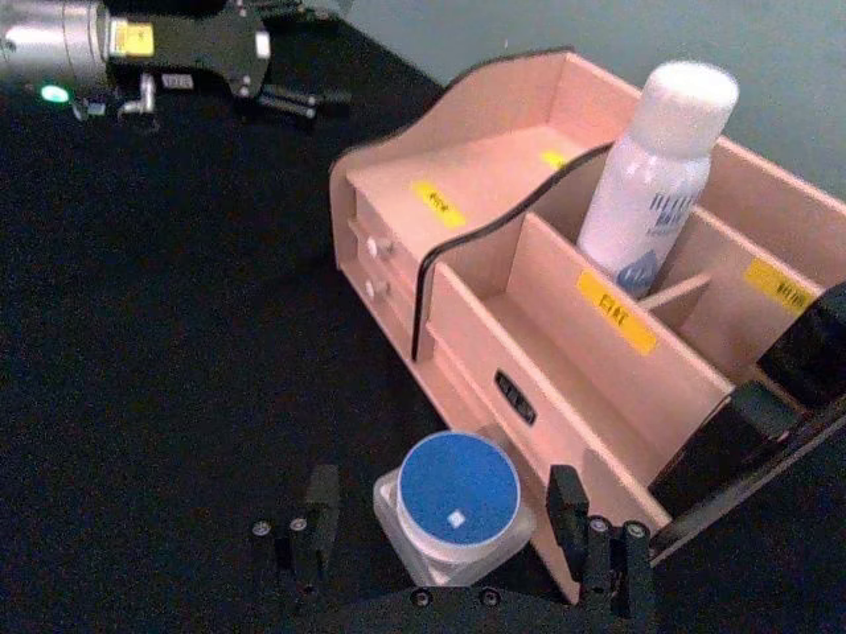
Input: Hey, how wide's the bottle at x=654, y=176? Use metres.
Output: That'd be about 0.042 metres.
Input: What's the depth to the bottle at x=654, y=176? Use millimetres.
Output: Close to 218 millimetres.
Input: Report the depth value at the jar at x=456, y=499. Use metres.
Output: It's roughly 0.220 metres from the lens.
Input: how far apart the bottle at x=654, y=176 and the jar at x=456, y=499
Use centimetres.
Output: They're about 16.0 centimetres apart.
